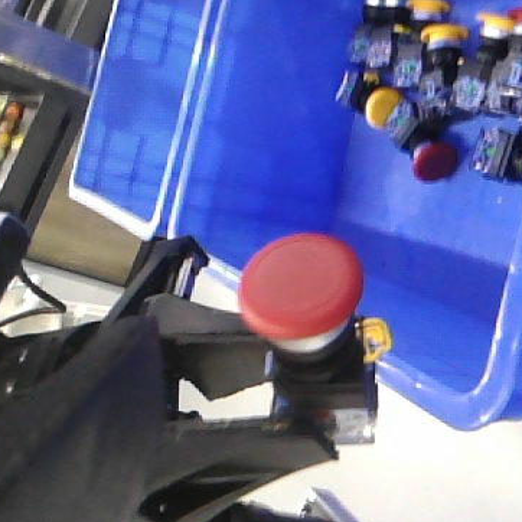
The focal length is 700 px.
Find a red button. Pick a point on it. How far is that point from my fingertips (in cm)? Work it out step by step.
Where the fingertips would meet: at (361, 359), depth ≈ 11.7 cm
Red button: at (302, 284), depth ≈ 20.2 cm
Forward = object depth − fingertip depth = 20.2 − 11.7 = 8.5 cm
Right of the fingertips ≈ -1.7 cm
Down from the fingertips ≈ 0.2 cm
Total distance = √(forward² + right² + down²) = √(8.5² + (-1.7)² + 0.2²) = 8.7 cm
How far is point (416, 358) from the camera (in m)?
0.32
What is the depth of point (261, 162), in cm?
65.5
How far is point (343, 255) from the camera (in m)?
0.21
